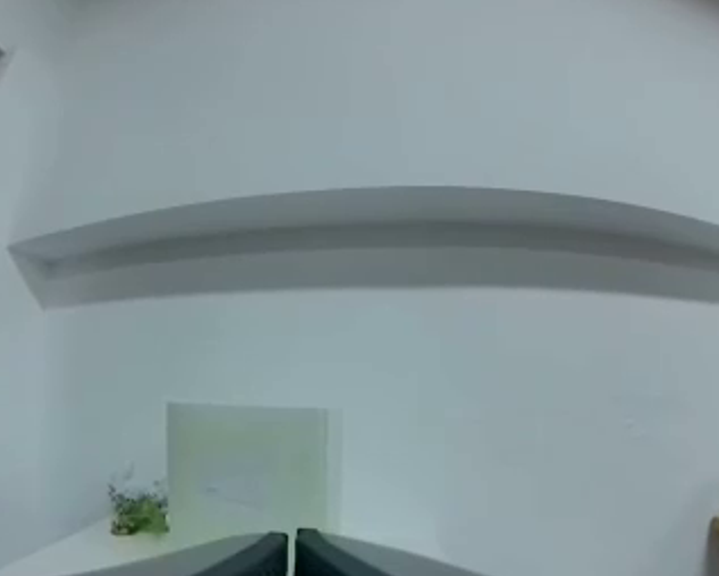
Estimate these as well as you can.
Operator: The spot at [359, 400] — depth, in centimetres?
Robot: 71.5 cm
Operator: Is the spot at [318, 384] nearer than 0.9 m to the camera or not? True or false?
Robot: true
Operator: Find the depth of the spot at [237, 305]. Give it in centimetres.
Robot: 77.3 cm
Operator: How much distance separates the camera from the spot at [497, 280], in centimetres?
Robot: 80.2 cm
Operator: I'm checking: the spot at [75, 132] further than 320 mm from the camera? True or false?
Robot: true
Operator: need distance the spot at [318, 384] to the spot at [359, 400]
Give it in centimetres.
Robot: 9.7 cm
